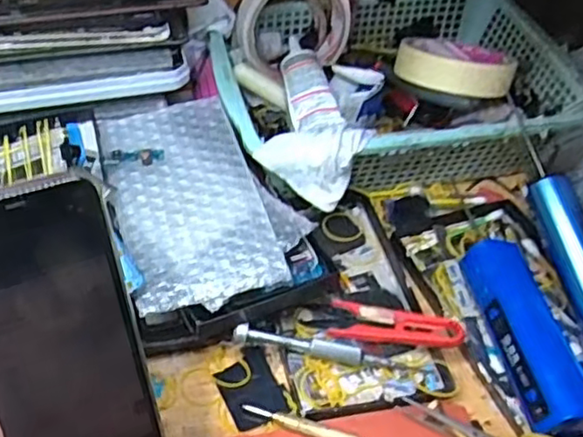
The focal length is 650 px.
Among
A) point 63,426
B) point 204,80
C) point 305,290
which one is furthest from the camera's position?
point 204,80

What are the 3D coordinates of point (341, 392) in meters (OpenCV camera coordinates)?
(0.030, 0.108, 0.409)

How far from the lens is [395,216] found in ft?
1.672

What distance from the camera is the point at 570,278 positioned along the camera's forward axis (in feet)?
1.430

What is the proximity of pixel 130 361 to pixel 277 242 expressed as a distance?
142 millimetres

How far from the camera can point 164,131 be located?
0.459m

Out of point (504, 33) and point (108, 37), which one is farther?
point (504, 33)

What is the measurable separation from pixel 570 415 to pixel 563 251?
0.109m

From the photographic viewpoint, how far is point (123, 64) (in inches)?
18.42

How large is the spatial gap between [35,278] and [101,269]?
29 mm

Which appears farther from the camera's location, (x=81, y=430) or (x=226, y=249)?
(x=226, y=249)

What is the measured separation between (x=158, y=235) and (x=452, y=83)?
254mm

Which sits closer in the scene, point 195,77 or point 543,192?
point 543,192

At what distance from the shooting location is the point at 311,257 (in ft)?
1.408

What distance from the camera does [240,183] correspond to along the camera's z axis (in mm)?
428

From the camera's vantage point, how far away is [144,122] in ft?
1.527

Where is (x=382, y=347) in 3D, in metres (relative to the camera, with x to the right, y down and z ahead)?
(0.058, 0.084, 0.430)

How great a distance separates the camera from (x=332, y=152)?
443 mm

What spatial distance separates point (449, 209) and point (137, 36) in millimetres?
264

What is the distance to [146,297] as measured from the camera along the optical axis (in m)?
0.370

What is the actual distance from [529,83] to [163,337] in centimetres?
36.2

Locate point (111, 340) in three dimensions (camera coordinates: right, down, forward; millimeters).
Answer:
(-79, 54, 278)

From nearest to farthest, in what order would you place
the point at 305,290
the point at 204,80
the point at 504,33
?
the point at 305,290 → the point at 204,80 → the point at 504,33
